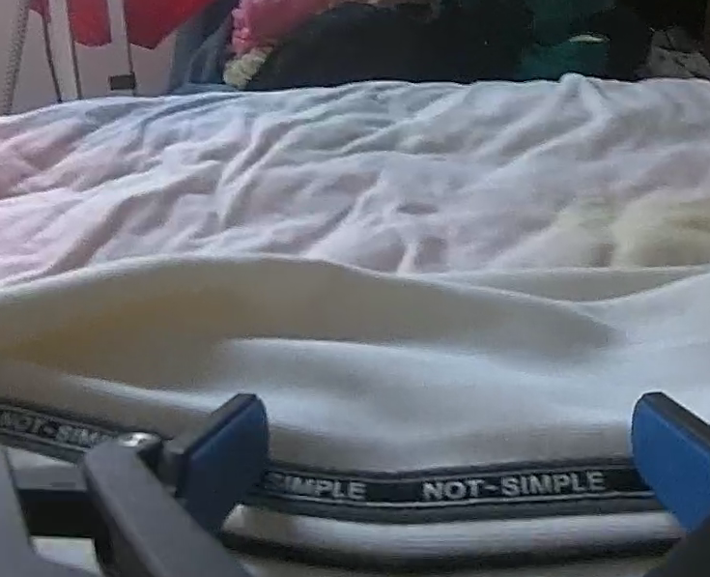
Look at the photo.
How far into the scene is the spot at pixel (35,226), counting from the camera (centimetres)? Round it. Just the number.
40
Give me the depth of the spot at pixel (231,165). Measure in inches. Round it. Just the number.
18
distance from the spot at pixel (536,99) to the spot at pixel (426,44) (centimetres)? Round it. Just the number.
54
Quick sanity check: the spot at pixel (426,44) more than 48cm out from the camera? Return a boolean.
True
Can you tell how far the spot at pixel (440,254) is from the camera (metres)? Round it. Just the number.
0.34
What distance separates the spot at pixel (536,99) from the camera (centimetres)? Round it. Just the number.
51
